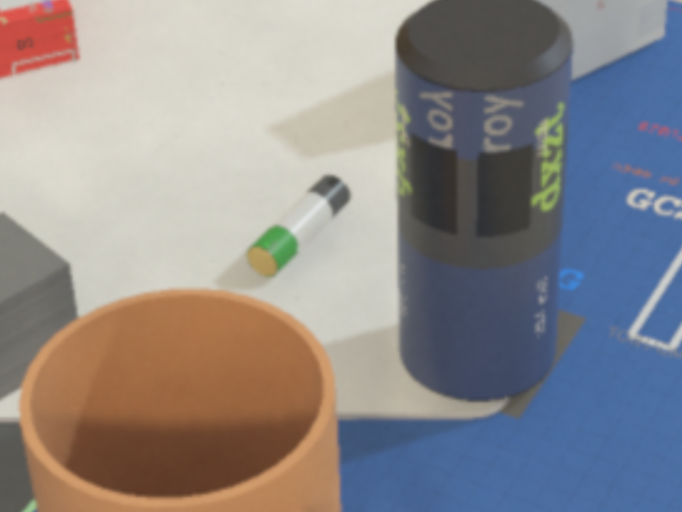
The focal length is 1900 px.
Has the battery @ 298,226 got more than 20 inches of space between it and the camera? Yes.
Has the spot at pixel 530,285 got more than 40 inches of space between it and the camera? No.
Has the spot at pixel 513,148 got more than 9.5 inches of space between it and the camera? Yes.
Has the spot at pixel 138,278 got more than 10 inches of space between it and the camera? Yes.
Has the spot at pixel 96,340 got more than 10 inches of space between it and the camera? Yes.
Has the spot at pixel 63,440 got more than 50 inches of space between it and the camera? No.
